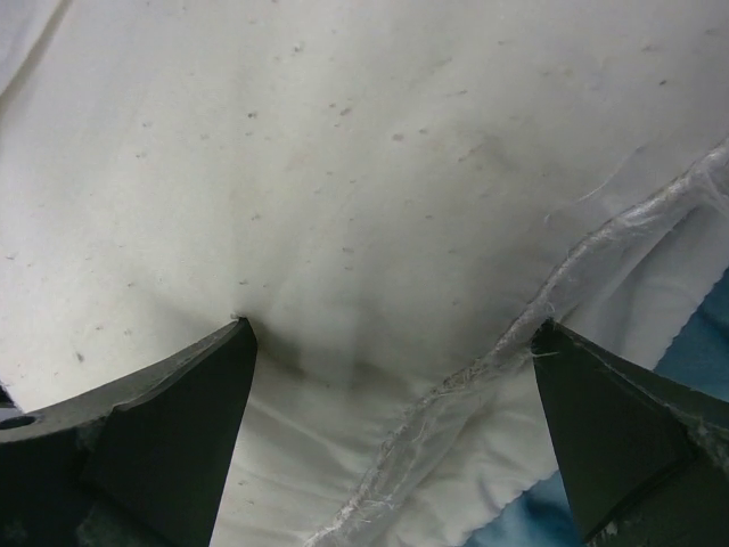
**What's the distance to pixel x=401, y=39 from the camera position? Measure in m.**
It's roughly 0.121 meters from the lens.

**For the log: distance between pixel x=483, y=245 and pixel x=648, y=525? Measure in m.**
Approximately 0.071 meters.

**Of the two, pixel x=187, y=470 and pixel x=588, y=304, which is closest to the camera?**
Pixel x=187, y=470, by the look of it.

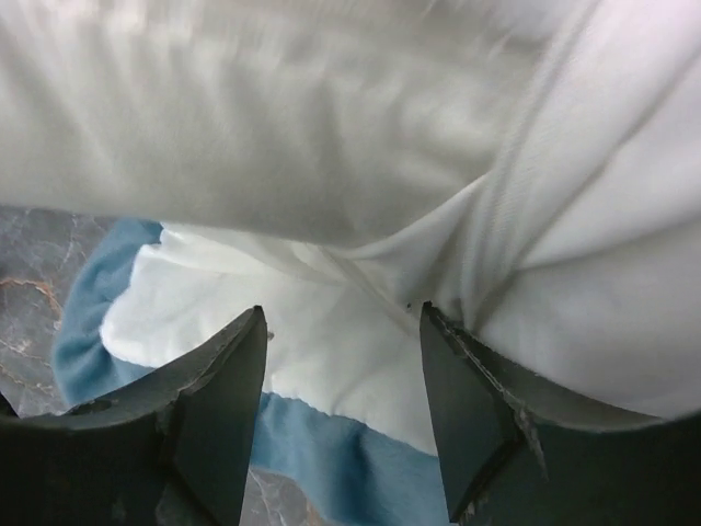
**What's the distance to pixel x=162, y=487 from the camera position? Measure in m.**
It's roughly 0.067 meters from the lens.

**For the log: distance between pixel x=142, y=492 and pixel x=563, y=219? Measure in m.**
Approximately 0.099 meters.

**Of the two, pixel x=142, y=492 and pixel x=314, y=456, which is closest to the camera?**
Pixel x=142, y=492, by the look of it.

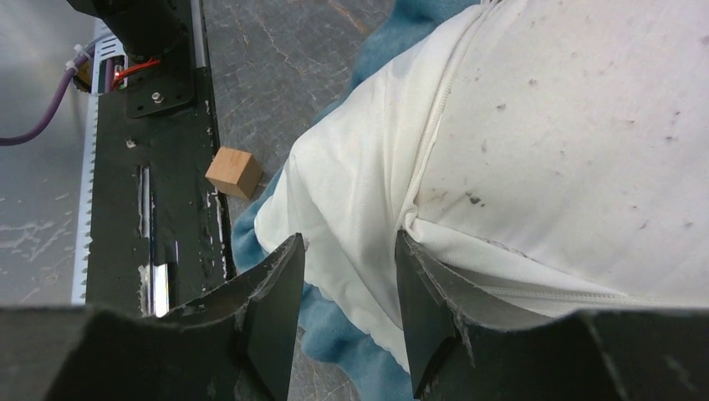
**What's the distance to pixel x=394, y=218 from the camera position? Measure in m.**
It's roughly 0.148 meters from the lens.

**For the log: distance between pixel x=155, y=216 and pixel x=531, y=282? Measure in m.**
Approximately 0.295 meters.

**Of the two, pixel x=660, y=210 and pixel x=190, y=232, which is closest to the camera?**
Pixel x=660, y=210, by the look of it.

